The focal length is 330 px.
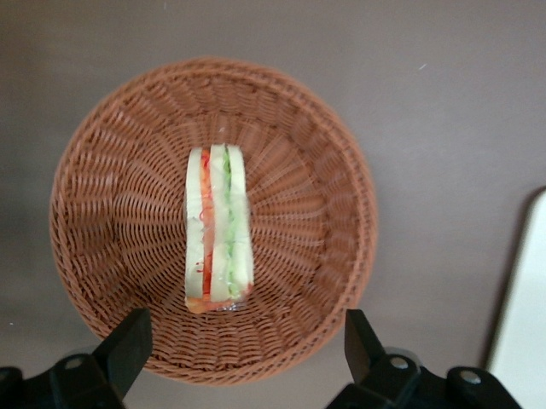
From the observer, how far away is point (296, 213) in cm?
33.0

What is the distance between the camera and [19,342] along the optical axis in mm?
365

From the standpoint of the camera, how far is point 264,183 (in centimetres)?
33.1

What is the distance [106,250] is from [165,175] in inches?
3.82

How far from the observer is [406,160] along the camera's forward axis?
339 mm

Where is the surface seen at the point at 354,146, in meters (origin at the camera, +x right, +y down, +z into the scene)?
(0.067, -0.053, 0.280)

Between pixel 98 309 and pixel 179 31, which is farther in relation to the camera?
pixel 179 31

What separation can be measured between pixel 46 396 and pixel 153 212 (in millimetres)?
255

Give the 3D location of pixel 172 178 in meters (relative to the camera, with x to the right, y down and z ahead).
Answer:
(-0.103, -0.031, 0.333)

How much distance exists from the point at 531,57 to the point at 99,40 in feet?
1.432

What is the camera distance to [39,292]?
0.360m

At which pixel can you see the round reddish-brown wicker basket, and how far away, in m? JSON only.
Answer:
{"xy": [290, 221], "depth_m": 0.331}

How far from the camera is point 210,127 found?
32.9 cm

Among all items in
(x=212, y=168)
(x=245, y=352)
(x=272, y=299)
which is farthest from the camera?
(x=272, y=299)

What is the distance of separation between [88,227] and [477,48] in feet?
1.387

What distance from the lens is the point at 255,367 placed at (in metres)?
0.300

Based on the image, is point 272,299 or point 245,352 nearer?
point 245,352

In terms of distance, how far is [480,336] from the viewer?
35.1 centimetres
